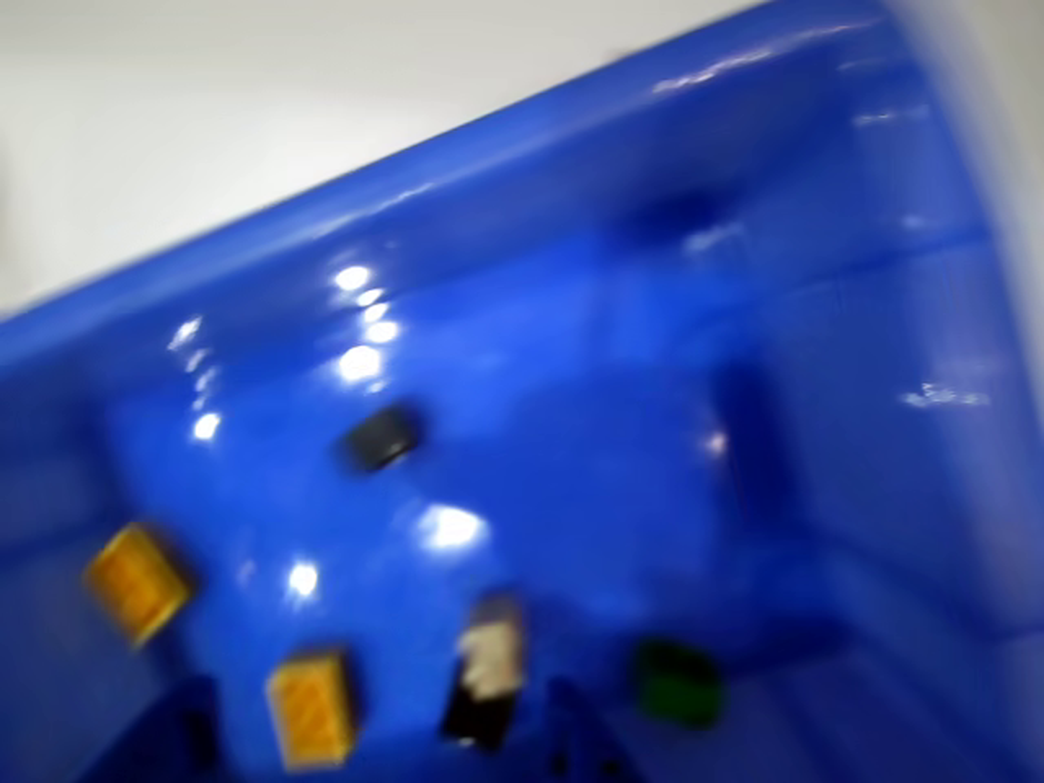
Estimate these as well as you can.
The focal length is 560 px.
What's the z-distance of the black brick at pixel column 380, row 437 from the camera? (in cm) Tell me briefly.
Roughly 14.8 centimeters from the viewpoint.
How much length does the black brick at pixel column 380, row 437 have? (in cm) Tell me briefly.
2.3 centimeters or so.
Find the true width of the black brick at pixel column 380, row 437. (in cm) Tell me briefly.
The black brick at pixel column 380, row 437: about 1.3 centimeters.
